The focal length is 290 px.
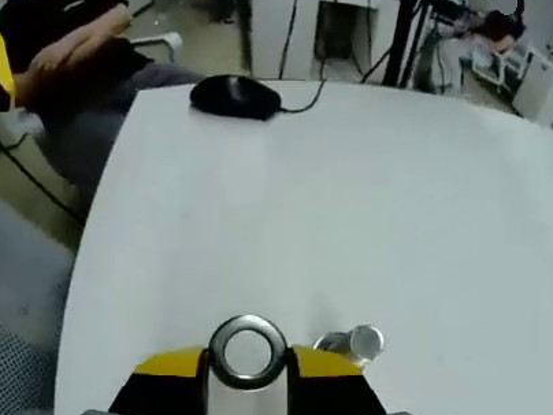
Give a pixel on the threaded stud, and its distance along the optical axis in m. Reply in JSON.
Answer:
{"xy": [356, 343], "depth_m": 0.122}

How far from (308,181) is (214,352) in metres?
0.192

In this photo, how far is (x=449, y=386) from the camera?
0.535ft

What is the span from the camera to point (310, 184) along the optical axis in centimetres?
27.4

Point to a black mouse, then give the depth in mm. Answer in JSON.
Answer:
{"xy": [236, 97], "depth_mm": 318}

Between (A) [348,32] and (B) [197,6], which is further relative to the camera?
(B) [197,6]

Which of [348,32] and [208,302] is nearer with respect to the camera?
[208,302]

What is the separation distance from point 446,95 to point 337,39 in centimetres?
89.7

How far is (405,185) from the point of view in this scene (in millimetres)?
285

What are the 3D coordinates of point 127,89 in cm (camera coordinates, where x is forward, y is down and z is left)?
(71.0, -34.9, 41.6)

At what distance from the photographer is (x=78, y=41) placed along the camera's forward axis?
0.577m

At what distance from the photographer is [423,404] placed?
0.511 feet

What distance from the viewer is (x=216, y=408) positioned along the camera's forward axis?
0.151 metres

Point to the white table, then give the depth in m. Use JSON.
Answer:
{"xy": [382, 208], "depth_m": 0.263}

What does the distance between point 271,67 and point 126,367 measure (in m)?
1.986

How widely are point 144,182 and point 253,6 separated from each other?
1.752m

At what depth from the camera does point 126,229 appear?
0.228m

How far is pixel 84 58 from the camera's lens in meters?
0.604

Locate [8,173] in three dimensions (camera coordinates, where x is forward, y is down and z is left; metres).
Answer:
(1.362, -0.272, 1.829)

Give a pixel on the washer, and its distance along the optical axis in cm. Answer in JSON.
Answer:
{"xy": [247, 351], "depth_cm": 17.6}
